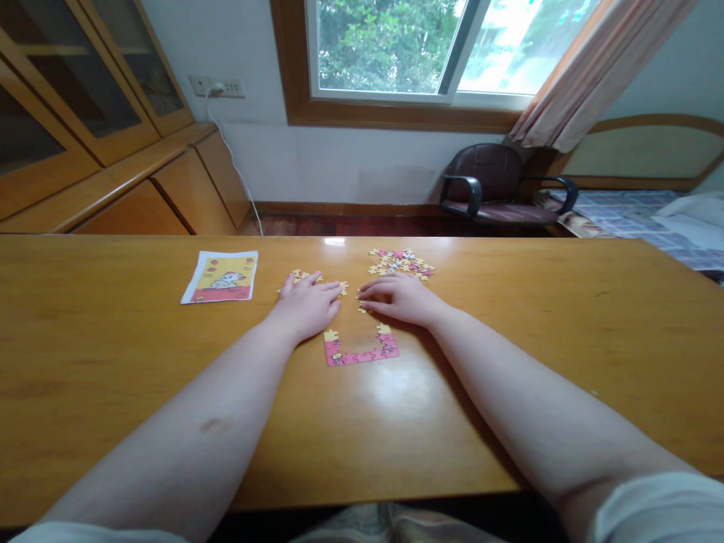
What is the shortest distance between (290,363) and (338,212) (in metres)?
1.75

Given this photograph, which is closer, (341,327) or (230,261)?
(341,327)

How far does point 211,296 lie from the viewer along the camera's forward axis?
37.5cm

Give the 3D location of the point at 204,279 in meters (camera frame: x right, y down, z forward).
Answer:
(-0.281, 0.018, 0.402)

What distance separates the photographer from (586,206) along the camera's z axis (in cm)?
142.1

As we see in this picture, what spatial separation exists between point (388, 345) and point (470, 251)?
1.110ft

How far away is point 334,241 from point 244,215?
1356mm

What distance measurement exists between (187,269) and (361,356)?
367 mm

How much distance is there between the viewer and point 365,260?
18.80 inches

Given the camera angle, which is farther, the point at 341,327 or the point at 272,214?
the point at 272,214

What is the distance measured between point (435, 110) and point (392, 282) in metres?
1.59

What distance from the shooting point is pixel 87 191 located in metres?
0.60

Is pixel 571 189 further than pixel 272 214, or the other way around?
pixel 272 214

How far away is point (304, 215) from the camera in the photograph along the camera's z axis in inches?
71.58

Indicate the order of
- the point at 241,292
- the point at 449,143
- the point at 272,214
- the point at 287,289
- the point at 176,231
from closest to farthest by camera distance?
1. the point at 287,289
2. the point at 241,292
3. the point at 176,231
4. the point at 449,143
5. the point at 272,214

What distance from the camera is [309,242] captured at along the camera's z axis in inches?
20.05

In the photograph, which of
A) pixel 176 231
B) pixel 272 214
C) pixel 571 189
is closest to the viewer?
pixel 176 231

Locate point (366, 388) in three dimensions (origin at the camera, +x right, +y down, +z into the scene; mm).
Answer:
(5, 195, 298)

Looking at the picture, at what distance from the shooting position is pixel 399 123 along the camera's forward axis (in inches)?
54.63

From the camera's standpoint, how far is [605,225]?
1272 mm

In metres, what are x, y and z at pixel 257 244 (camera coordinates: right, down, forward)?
(-0.222, -0.076, 0.484)

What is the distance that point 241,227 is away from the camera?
1526mm

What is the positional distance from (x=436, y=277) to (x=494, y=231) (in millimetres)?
1473
